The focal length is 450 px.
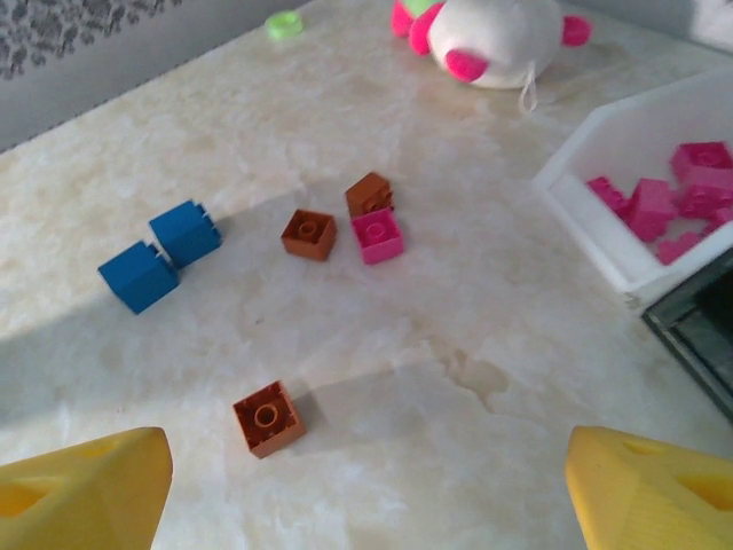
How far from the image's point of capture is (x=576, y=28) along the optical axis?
416mm

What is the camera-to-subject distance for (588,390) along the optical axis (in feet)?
0.887

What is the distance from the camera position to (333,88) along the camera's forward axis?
482 mm

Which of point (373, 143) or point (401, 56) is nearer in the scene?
point (373, 143)

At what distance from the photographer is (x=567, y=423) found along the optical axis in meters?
0.261

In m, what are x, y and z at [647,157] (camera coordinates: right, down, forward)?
(0.213, -0.092, 0.338)

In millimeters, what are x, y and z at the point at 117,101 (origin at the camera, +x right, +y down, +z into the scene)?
(-291, -208, 521)

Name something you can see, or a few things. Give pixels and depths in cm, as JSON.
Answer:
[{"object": "magenta brick", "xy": [378, 237], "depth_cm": 33.0}]

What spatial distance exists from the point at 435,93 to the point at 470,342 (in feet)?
0.921

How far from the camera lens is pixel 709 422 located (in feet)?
0.827

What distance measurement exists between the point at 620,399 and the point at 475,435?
0.291 feet

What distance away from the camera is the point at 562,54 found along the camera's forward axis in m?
0.470

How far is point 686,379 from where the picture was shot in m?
0.267

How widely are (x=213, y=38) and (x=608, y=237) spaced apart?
1.927ft

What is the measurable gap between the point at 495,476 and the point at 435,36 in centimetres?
37.8

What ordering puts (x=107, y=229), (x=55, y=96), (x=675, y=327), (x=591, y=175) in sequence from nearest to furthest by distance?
(x=675, y=327), (x=591, y=175), (x=107, y=229), (x=55, y=96)

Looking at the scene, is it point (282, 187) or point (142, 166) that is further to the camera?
point (142, 166)

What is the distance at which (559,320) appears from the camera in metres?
0.299
